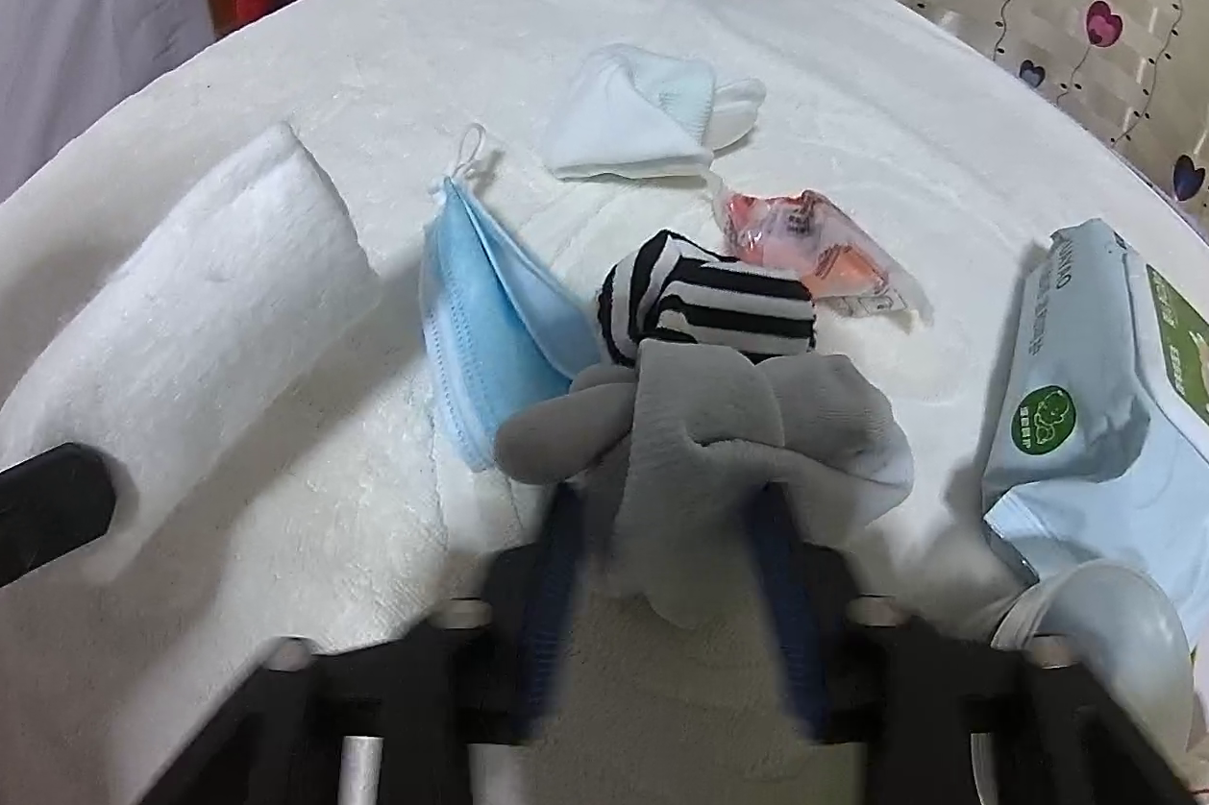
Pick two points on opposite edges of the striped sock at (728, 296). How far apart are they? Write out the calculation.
True span ~ 5.5 cm
Endpoints: (595, 301), (811, 293)
Span in pixels = sqrt((811 - 595)**2 + (301 - 293)**2) = 216 px
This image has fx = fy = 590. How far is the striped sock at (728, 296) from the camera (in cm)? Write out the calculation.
Depth = focal length * true span / span in pixels = 590 * 5.5 / 216 = 15.0 cm
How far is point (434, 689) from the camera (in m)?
0.061
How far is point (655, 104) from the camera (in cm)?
18.2
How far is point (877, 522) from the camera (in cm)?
16.0
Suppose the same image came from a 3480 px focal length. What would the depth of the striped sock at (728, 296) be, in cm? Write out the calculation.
Depth = focal length * true span / span in pixels = 3480 * 5.5 / 216 = 88.6 cm
